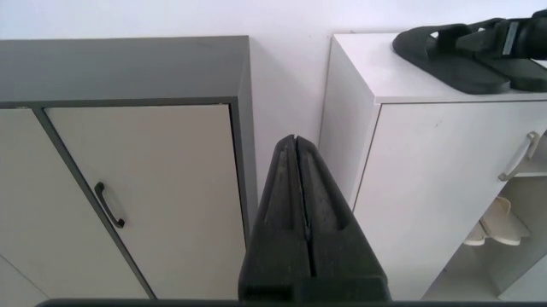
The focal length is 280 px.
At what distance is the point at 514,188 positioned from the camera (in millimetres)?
779

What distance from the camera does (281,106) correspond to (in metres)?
0.755

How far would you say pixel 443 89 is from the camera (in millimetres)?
436

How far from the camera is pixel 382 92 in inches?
16.81

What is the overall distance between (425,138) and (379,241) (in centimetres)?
29.4

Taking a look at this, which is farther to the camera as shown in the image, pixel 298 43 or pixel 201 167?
pixel 298 43

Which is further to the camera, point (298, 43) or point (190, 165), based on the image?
point (298, 43)

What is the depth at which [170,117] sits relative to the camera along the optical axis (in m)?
0.422

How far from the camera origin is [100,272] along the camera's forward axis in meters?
0.672

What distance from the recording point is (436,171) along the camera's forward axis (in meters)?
0.508

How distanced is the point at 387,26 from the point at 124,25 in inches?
23.52

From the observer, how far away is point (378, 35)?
0.642m

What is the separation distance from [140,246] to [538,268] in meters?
0.989

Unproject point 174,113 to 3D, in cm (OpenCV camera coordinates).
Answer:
(-14.7, -6.7, 42.0)

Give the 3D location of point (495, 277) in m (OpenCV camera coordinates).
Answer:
(0.676, 0.362, 0.834)

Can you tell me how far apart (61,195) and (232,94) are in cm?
37.8

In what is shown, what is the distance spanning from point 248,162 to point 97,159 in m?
0.262

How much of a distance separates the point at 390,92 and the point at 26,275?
89.6 cm

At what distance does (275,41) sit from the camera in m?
0.653

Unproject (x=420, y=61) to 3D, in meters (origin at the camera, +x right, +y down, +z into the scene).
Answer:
(0.268, -0.173, 0.497)
